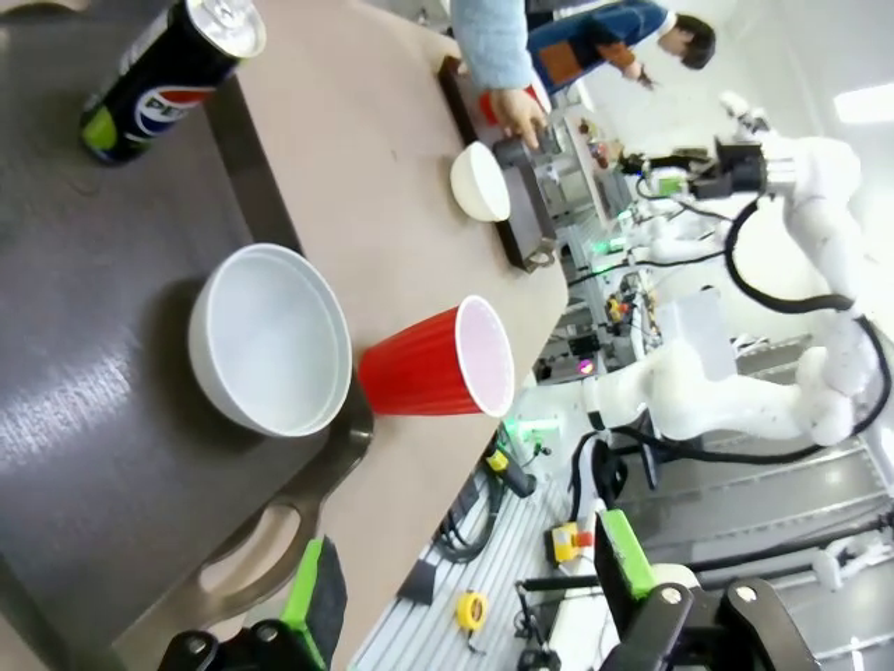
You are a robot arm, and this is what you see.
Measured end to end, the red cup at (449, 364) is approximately 0.128 meters.
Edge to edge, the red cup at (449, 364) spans 0.077 meters.
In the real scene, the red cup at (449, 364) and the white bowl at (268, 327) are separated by 0.127 meters, point to point.
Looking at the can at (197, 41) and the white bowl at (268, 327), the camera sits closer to the can.
